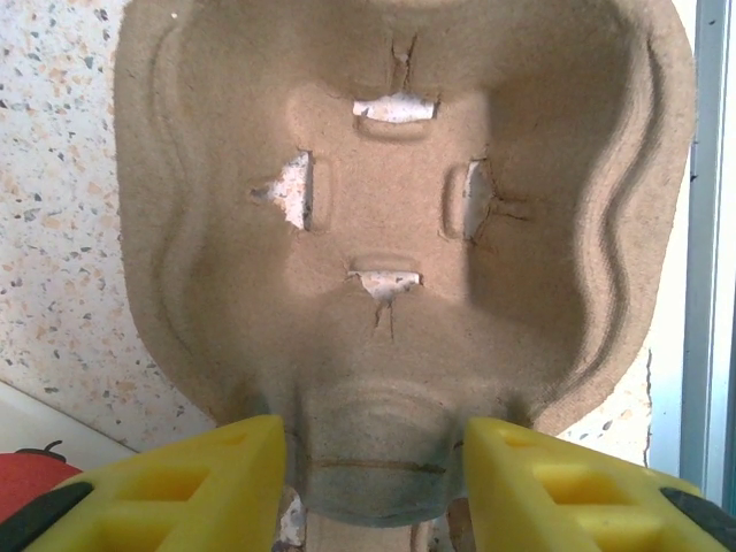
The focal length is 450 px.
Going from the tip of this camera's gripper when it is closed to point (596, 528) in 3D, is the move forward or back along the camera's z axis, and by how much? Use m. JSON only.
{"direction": "back", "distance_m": 0.037}

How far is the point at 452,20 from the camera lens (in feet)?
0.283

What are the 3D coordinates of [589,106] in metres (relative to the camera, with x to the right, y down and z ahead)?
(0.044, -0.033, 0.088)

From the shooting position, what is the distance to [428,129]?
0.393 feet

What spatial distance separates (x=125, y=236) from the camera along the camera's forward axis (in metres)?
0.084

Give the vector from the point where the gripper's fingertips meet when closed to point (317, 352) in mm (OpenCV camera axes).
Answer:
(-13, -17, 10)

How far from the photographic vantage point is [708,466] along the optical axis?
5.48 inches

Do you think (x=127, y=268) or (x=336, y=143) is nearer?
(x=127, y=268)

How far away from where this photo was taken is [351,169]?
0.123 meters

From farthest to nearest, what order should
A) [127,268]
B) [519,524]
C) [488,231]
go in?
1. [488,231]
2. [127,268]
3. [519,524]

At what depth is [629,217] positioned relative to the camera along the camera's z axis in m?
0.082

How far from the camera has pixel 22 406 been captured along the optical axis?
14.1 cm

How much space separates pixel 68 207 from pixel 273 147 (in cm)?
6.5

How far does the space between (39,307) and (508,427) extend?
0.137 m

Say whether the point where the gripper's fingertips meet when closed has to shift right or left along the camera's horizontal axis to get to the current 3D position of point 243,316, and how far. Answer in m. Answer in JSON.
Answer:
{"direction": "left", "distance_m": 0.030}

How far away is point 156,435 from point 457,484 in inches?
3.89

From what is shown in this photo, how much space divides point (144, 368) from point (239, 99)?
8.9cm

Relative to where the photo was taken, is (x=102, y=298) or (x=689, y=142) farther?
(x=102, y=298)

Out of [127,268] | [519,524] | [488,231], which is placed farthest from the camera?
[488,231]

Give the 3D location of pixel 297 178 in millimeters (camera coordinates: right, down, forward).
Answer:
(-20, -27, 124)

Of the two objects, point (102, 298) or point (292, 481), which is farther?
point (102, 298)

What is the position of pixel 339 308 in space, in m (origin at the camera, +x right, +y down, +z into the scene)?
(-0.007, 0.009, 0.118)

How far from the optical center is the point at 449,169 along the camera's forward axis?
122 mm

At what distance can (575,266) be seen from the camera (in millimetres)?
88

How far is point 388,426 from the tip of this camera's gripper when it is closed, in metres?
0.004

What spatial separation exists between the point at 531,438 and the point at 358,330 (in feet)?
0.151

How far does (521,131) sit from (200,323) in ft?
0.283
